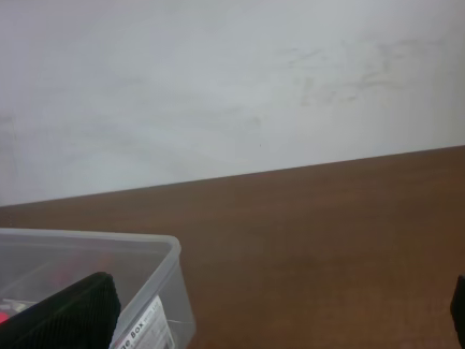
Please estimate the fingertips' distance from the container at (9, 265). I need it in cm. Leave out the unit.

42.6

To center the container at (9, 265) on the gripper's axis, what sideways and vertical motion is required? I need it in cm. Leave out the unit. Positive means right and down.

(-30.6, 19.1)

